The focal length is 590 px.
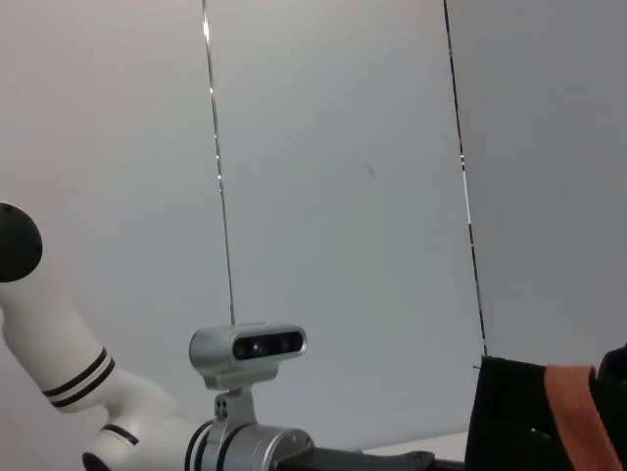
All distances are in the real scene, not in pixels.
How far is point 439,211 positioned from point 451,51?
0.272 meters

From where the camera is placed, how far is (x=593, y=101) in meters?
0.756

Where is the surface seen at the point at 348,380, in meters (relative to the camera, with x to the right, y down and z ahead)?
(0.043, 0.217, 0.901)

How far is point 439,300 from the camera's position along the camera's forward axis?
3.157 ft

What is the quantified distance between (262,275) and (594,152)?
0.476 meters

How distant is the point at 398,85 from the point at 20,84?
55.1 centimetres

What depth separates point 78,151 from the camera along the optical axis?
803 millimetres

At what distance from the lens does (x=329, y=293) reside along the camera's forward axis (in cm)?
90.1

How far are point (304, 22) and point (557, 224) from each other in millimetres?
480

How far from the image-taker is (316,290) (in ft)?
2.936

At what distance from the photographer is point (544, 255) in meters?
0.858

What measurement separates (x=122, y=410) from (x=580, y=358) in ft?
2.006

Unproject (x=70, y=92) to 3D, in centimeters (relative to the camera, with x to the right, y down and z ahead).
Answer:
(-33.6, -19.4, 80.5)

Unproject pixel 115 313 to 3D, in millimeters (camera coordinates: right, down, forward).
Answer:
(-275, 103, 802)

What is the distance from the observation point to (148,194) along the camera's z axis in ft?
2.711

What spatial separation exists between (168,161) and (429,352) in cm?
49.8

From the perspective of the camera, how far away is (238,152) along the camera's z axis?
2.856 ft

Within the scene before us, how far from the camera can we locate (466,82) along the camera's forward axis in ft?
3.145
